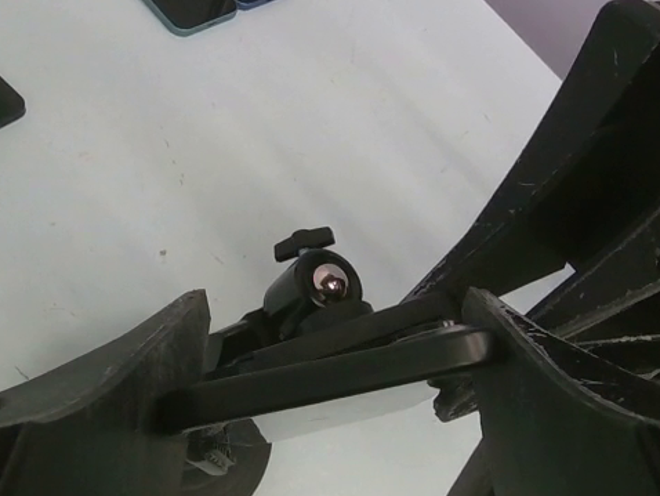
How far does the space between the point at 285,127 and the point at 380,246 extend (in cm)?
12.4

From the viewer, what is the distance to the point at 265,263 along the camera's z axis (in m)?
0.38

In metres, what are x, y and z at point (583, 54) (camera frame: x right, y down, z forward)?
(0.074, -0.056, 0.152)

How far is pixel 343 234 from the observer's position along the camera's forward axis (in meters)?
0.42

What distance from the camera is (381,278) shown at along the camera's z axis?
1.367ft

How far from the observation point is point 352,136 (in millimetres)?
465

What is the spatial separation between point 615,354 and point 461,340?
93 mm

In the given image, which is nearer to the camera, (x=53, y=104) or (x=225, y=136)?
(x=53, y=104)

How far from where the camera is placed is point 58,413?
0.07 m

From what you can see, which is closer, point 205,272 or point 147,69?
point 205,272

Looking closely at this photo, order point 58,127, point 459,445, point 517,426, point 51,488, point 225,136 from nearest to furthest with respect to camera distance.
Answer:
1. point 51,488
2. point 517,426
3. point 58,127
4. point 459,445
5. point 225,136

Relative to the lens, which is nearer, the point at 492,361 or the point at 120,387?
the point at 120,387

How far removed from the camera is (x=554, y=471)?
83mm

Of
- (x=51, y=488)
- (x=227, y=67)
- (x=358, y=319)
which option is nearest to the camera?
(x=51, y=488)

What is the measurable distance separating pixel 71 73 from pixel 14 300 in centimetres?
16.9

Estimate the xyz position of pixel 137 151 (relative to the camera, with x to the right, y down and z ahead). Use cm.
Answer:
(-13.5, -6.8, 37.7)

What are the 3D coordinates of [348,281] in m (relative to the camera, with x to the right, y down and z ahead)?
(0.006, 0.011, 0.185)

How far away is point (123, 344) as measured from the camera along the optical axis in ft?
0.35

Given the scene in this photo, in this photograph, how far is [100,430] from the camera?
0.09 meters

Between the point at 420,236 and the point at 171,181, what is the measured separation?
20.3 cm

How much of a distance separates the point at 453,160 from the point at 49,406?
0.47 meters

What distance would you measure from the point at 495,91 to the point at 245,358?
1.687 feet

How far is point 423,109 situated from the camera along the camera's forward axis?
0.52 metres
